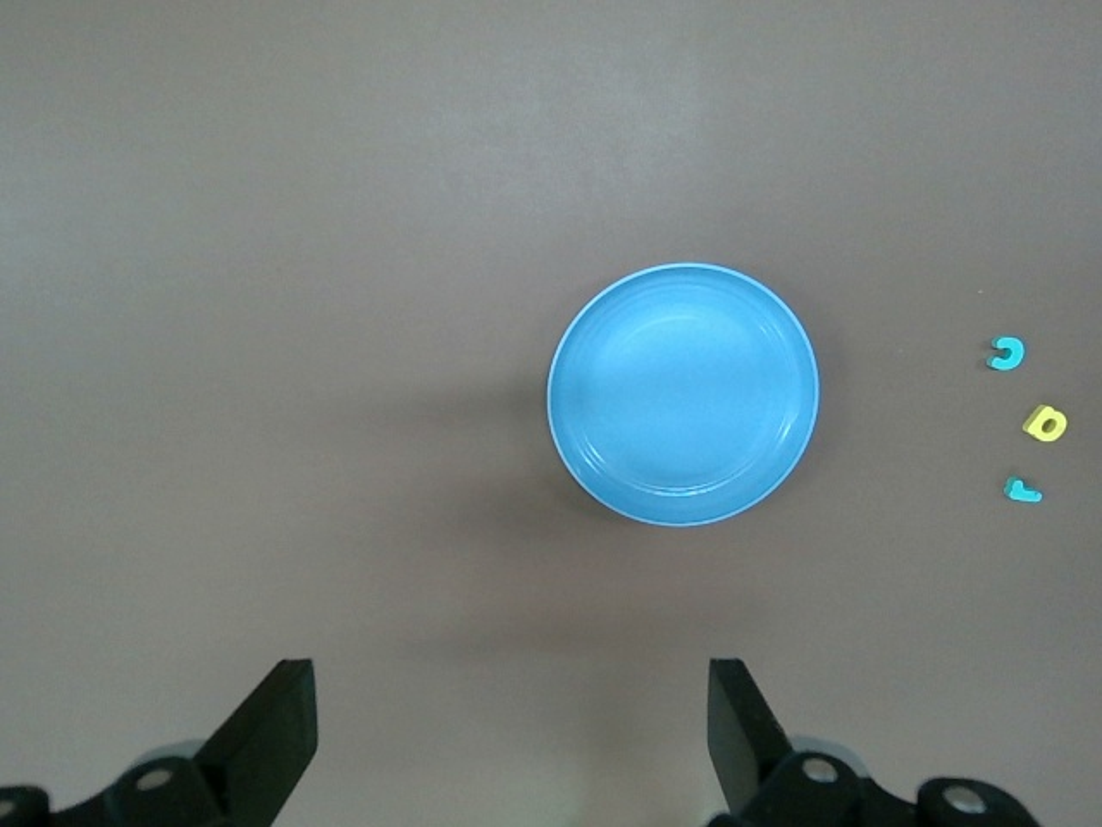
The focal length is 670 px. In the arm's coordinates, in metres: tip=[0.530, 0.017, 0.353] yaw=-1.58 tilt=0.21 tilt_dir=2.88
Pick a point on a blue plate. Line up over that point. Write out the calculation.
Blue plate: at (682, 383)
Spot straight below the gripper: (565, 373)
Offset right in the picture ~ 0.087 m
Offset up in the picture ~ -0.011 m
Picture right, in the arm's axes = (cos(yaw), sin(yaw)) = (cos(-1.58), sin(-1.58)) = (-0.009, -1.000)
Picture up, in the arm's axes = (-sin(yaw), cos(yaw)) = (1.000, -0.009)
Move = offset right * picture right + offset up * picture up = 0.087 * (-0.009, -1.000) + (-0.011) * (1.000, -0.009) = (-0.012, -0.087) m
New position = tip + move = (0.530, 0.017) + (-0.012, -0.087) = (0.518, -0.070) m
Length of the move = sqrt((-0.012)**2 + (-0.087)**2) = 0.088 m
Lined up to begin with (within 0.02 m)? 0.088 >= 0.02, so no
